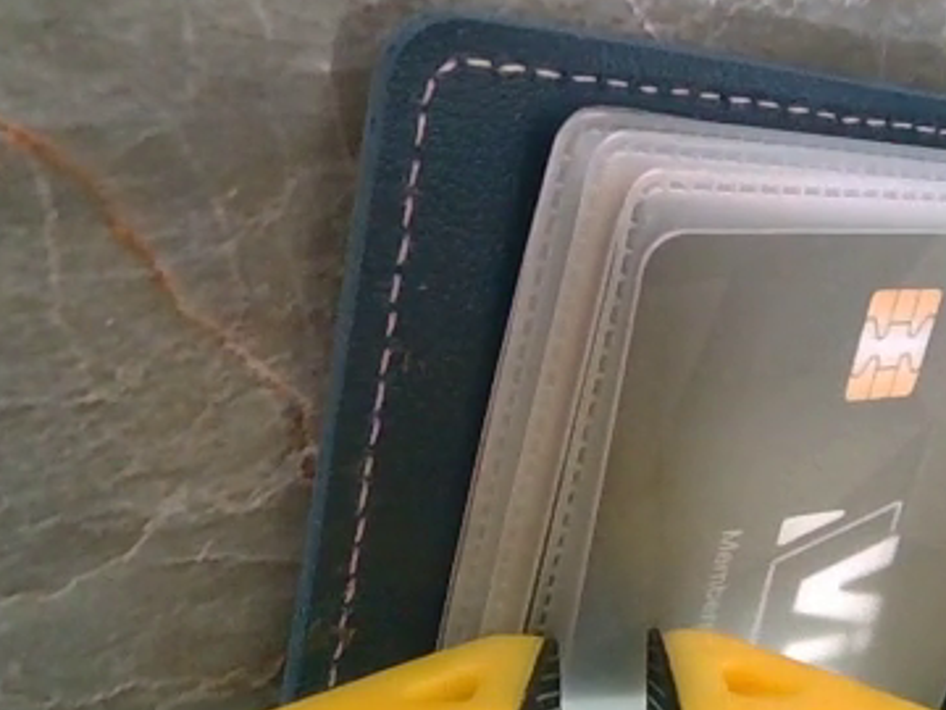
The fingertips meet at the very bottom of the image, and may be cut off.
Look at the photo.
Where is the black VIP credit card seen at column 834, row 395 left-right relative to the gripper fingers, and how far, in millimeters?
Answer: Maybe 21 millimeters right.
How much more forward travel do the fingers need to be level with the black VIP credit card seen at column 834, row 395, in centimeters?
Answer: Looks like 1.1 centimeters.
